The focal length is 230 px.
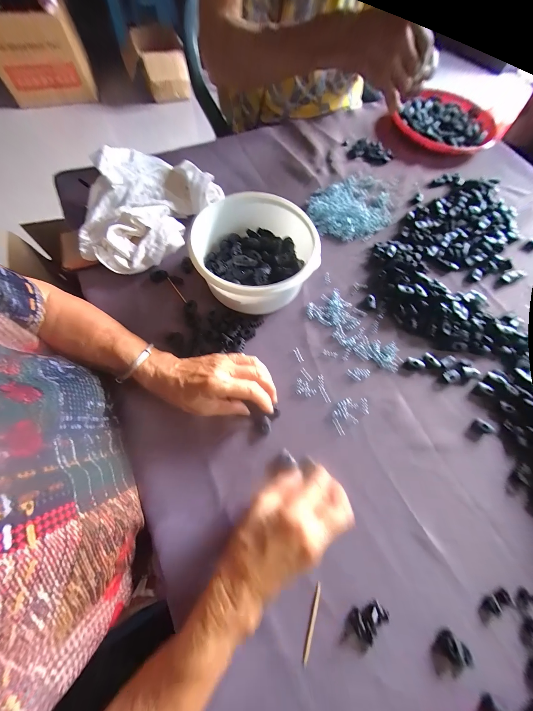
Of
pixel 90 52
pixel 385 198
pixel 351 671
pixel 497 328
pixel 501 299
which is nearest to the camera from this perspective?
pixel 351 671

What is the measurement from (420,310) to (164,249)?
1.274 ft

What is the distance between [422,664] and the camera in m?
0.220

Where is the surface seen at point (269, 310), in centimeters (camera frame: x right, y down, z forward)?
(0.5, -6.4, 33.3)

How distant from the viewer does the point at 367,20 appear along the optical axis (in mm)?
284

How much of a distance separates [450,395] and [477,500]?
0.123m

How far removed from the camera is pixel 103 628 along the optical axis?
0.200 m

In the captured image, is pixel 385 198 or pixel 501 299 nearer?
pixel 501 299

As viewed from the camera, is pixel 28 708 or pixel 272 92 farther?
pixel 272 92

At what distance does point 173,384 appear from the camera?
25.2 centimetres

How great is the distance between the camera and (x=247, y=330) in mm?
328

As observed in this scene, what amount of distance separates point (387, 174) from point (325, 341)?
39.1 centimetres

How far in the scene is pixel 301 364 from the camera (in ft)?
1.059

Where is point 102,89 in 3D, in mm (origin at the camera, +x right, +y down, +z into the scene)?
(-1130, -1829, 1616)

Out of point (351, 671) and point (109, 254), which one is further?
point (109, 254)

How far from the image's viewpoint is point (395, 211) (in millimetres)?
424

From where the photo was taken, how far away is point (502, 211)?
0.414m

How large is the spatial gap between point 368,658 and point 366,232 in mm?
532

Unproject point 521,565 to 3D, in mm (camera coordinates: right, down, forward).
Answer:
(273, 224, 251)

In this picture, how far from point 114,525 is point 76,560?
0.031 m

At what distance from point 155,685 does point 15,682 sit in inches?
3.60

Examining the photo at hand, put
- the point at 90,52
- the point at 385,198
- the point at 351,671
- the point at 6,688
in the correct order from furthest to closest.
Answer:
1. the point at 90,52
2. the point at 385,198
3. the point at 351,671
4. the point at 6,688

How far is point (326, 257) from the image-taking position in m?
0.396
